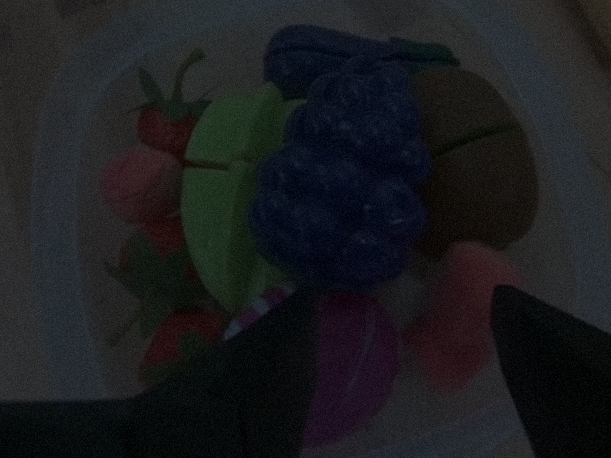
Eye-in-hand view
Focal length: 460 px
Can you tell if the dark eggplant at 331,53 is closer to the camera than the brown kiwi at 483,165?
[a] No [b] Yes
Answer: [a] No
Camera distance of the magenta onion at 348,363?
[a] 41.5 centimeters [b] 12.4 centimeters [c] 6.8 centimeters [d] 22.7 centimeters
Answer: [b] 12.4 centimeters
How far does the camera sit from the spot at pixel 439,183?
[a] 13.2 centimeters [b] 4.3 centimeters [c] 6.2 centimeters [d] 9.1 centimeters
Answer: [a] 13.2 centimeters
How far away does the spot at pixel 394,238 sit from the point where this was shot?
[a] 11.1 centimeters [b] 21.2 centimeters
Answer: [a] 11.1 centimeters
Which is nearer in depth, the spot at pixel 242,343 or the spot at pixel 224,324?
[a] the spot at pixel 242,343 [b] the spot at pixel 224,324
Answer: [a] the spot at pixel 242,343
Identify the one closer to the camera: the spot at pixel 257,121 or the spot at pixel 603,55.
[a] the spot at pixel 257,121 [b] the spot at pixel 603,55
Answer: [a] the spot at pixel 257,121
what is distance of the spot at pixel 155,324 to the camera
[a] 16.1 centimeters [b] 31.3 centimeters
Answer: [a] 16.1 centimeters
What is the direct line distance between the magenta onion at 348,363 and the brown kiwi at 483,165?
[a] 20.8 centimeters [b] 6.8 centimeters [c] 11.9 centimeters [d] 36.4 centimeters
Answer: [b] 6.8 centimeters
